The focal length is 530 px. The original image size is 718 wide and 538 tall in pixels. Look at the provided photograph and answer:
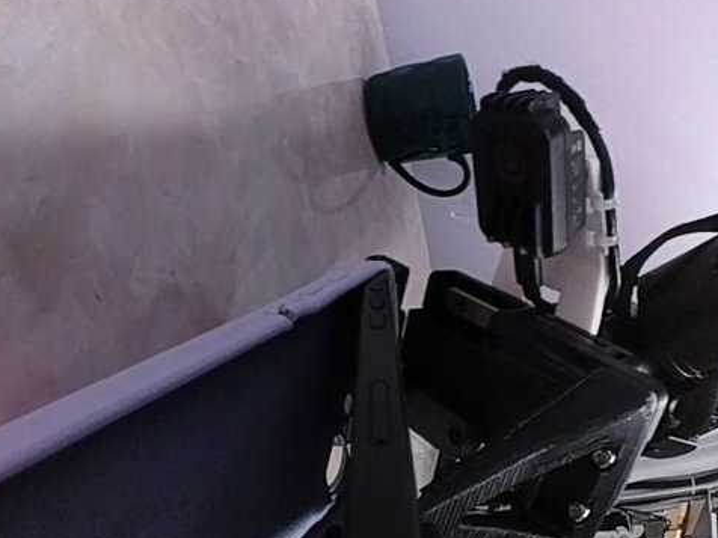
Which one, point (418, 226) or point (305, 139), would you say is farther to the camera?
point (418, 226)

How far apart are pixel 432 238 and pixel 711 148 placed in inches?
14.71

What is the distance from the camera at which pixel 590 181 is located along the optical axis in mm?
168

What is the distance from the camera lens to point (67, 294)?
5.08 inches

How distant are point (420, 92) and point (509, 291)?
251mm

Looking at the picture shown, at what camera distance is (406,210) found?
0.533 meters

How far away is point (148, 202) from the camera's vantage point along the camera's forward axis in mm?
167

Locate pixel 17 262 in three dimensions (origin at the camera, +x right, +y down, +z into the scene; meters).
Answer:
(-0.085, -0.002, 0.114)

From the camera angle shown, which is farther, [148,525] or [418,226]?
[418,226]

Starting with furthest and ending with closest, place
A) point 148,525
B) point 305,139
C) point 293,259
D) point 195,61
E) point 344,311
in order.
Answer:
point 305,139, point 293,259, point 195,61, point 344,311, point 148,525

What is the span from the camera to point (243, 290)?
0.723ft

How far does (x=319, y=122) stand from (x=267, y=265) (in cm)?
12.4

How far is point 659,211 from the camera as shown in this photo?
0.586m

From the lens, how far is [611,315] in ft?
0.683

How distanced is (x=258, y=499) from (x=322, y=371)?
0.118 feet

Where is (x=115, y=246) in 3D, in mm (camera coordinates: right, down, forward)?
(-74, -7, 150)

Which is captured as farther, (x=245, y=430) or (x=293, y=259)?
(x=293, y=259)

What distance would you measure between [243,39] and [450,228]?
0.446 m

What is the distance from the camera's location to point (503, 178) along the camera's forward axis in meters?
0.171

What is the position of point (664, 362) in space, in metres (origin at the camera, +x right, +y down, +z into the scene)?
(0.132, 0.040, 0.202)

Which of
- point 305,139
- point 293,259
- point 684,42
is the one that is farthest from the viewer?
point 684,42

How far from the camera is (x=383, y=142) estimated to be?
438 mm

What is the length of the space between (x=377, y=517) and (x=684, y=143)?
0.645 m
